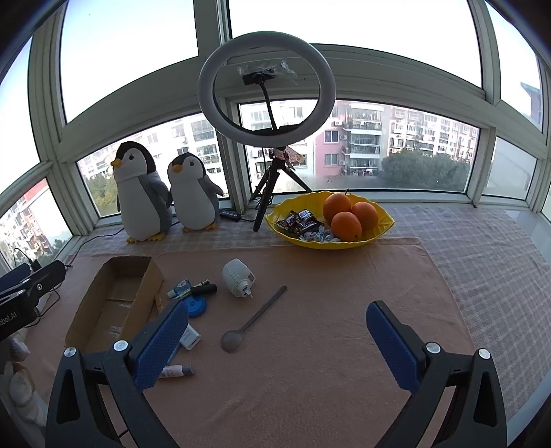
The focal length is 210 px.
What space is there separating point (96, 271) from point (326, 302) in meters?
0.646

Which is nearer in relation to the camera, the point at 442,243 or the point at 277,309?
the point at 277,309

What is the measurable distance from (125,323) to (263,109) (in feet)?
1.878

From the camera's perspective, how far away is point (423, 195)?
1.981ft

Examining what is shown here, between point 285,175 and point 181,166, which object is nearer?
point 181,166

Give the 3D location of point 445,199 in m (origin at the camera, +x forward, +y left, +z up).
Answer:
(0.583, -0.616, 0.145)

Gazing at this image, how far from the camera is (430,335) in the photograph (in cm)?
26.7

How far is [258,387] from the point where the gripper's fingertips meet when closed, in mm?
218

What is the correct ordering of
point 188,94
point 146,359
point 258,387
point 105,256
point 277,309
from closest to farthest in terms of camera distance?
point 146,359
point 258,387
point 277,309
point 188,94
point 105,256

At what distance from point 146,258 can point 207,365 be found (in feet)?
0.880

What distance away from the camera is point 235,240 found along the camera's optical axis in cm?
52.8

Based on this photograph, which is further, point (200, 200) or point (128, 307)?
point (200, 200)

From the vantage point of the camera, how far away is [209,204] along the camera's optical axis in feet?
1.771

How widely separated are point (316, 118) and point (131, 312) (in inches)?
19.62

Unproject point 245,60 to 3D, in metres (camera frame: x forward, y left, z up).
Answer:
(0.357, 0.073, 0.413)

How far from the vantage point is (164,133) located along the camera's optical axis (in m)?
0.506

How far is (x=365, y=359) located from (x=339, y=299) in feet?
0.404

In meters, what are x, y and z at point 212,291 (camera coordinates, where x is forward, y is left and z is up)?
(0.393, 0.124, -0.101)

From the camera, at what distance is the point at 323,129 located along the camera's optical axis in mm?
520

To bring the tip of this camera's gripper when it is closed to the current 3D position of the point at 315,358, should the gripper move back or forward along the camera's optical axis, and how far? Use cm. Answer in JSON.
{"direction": "forward", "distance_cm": 15.3}

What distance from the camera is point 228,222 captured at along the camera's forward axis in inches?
23.45

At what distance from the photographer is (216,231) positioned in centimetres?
56.3

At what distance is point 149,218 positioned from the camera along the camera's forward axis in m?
0.531

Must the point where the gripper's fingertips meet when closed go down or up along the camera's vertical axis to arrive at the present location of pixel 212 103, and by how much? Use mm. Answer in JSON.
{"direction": "up", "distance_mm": 296}

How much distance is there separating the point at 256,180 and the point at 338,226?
0.293m

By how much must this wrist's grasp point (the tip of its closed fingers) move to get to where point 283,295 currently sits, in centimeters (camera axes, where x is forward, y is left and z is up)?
(25.4, -1.2, -6.8)

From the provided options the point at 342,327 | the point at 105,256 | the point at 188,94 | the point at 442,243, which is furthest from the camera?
the point at 105,256
